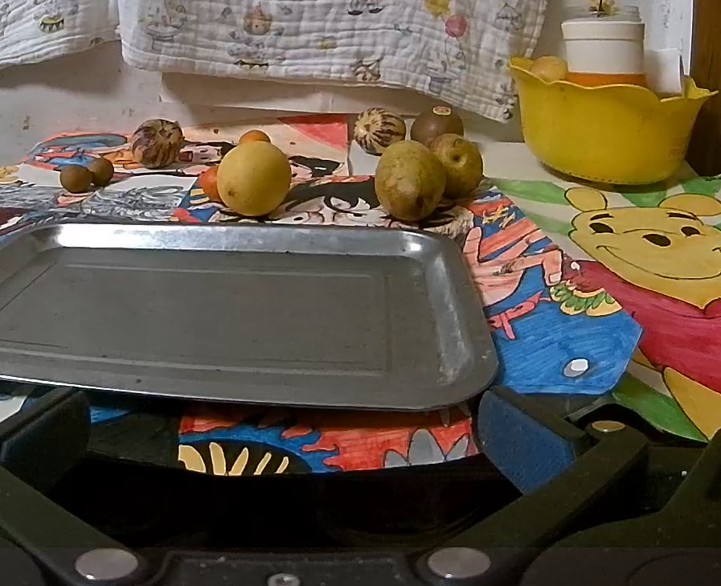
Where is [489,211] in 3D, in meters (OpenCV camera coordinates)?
(0.096, -0.058, 0.434)

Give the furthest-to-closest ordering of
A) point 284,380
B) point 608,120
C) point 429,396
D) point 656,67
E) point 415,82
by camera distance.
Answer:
1. point 415,82
2. point 656,67
3. point 608,120
4. point 284,380
5. point 429,396

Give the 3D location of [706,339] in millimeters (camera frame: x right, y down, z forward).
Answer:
(196, 29, 297)

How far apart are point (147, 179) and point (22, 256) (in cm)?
18.5

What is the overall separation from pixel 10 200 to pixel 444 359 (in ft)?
1.35

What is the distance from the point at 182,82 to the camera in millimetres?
615

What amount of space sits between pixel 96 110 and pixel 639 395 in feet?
2.15

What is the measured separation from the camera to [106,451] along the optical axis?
0.21m

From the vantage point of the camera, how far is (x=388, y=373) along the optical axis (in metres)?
0.27

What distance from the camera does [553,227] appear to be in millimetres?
433

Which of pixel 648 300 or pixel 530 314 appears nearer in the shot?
pixel 530 314

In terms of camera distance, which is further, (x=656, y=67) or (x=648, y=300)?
(x=656, y=67)

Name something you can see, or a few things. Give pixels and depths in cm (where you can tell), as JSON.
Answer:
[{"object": "yellow round fruit", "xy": [252, 177], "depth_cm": 42.4}, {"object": "yellow bowl", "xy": [608, 127], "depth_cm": 47.3}, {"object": "brown fruit", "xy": [437, 124]}, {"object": "empty grey metal tray", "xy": [447, 336], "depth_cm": 28.1}]

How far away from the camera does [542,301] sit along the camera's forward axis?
11.09 inches

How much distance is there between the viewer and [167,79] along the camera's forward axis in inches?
24.11

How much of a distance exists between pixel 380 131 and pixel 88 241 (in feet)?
1.05

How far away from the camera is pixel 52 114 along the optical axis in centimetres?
65.2

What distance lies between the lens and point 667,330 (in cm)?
30.6
